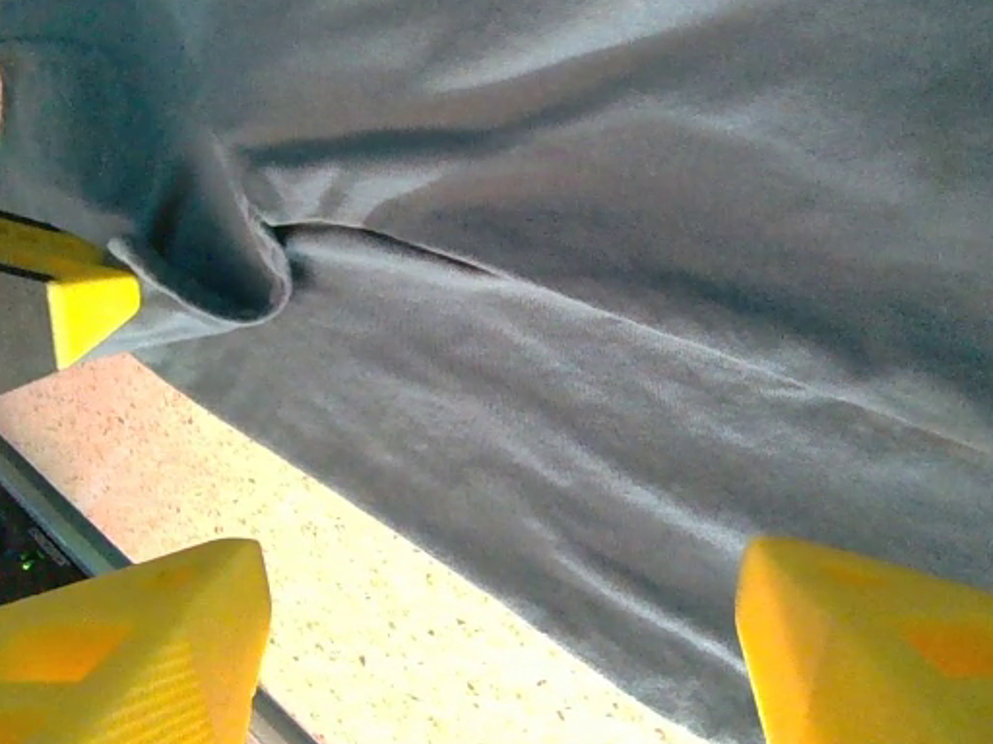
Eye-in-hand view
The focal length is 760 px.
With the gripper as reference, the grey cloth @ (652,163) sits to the right.
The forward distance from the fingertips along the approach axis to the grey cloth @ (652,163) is 122 mm.
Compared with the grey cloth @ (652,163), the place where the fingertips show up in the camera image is lower.
